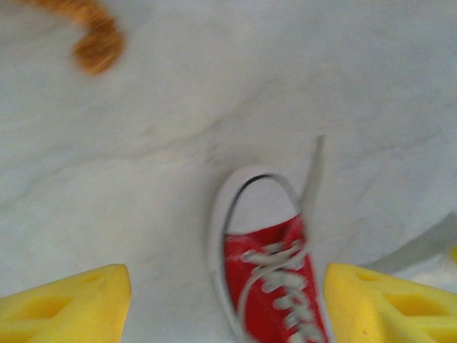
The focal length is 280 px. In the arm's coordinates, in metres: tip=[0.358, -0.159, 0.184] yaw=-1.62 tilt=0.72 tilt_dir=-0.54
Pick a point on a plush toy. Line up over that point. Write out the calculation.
Plush toy: at (97, 51)
Spot straight below the gripper: (154, 242)
Offset right in the picture ~ -0.054 m
Offset up in the picture ~ 0.153 m
Picture right, in the arm's axes = (cos(yaw), sin(yaw)) = (cos(-1.62), sin(-1.62)) = (-0.049, -0.999)
Picture up, in the arm's axes = (-sin(yaw), cos(yaw)) = (0.999, -0.049)
Move = offset right * picture right + offset up * picture up = -0.054 * (-0.049, -0.999) + 0.153 * (0.999, -0.049) = (0.155, 0.046) m
Goal = tip + move = (0.358, -0.159) + (0.155, 0.046) = (0.513, -0.113) m
Length of the move = sqrt(0.155**2 + 0.046**2) = 0.162 m
Lined up before the move (within 0.02 m)? 0.162 >= 0.02, so no
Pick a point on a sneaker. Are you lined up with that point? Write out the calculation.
Sneaker: at (260, 268)
Spot straight below the gripper: (154, 242)
Offset right in the picture ~ 0.081 m
Offset up in the picture ~ -0.020 m
Picture right, in the arm's axes = (cos(yaw), sin(yaw)) = (cos(-1.62), sin(-1.62)) = (-0.049, -0.999)
Picture up, in the arm's axes = (-sin(yaw), cos(yaw)) = (0.999, -0.049)
Move = offset right * picture right + offset up * picture up = 0.081 * (-0.049, -0.999) + (-0.020) * (0.999, -0.049) = (-0.024, -0.080) m
Goal = tip + move = (0.358, -0.159) + (-0.024, -0.080) = (0.334, -0.239) m
Length of the move = sqrt((-0.024)**2 + (-0.080)**2) = 0.084 m
Lined up (within 0.02 m)? 0.084 >= 0.02, so no
